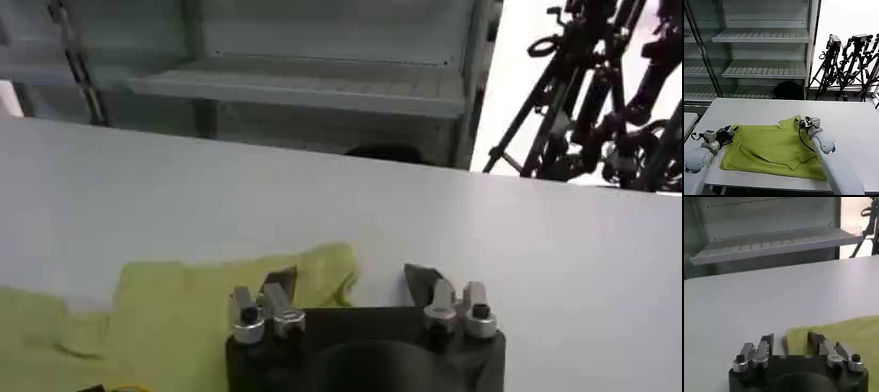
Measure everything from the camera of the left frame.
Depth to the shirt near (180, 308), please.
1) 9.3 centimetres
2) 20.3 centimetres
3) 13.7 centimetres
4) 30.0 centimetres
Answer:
2
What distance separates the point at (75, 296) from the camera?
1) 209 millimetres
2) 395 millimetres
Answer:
1
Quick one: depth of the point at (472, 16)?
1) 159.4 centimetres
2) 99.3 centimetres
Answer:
2
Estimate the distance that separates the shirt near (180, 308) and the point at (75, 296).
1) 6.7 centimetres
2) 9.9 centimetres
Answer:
1
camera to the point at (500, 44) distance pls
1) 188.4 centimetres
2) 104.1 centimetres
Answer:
2
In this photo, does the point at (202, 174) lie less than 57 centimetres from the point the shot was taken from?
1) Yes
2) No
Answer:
1
